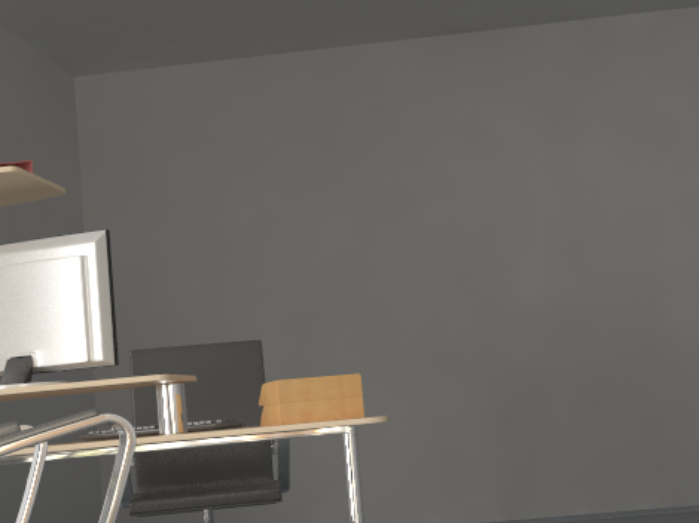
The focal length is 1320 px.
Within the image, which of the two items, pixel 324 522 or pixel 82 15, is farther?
pixel 324 522

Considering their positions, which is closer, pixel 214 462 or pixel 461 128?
pixel 214 462

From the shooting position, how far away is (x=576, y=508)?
7691 mm

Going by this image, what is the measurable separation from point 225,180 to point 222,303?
0.76 meters

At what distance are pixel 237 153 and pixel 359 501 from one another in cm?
475

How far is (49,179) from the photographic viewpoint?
773 cm

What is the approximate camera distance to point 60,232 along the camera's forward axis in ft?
25.6

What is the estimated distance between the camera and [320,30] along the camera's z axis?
306 inches

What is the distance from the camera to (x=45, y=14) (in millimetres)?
7092

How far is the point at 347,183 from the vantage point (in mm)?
8072

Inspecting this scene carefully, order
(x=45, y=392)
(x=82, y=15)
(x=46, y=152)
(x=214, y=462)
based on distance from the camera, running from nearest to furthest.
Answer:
(x=45, y=392), (x=214, y=462), (x=82, y=15), (x=46, y=152)

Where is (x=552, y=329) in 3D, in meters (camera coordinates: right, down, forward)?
(1.21, 0.40, 7.82)

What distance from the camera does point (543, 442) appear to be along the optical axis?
776 cm

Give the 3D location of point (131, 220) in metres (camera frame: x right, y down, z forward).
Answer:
(-1.34, -0.25, 8.22)

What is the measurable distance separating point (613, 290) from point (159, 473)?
3.86 meters

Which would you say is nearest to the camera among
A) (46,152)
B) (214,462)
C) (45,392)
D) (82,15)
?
(45,392)

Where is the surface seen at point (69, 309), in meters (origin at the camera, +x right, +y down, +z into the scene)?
(-0.76, 0.13, 3.63)

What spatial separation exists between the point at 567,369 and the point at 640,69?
1.86 meters

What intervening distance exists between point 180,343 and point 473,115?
227 centimetres

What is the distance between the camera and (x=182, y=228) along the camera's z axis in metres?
8.18

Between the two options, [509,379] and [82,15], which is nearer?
[82,15]

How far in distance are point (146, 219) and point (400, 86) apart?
5.80 feet

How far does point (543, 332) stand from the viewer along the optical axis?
25.7ft
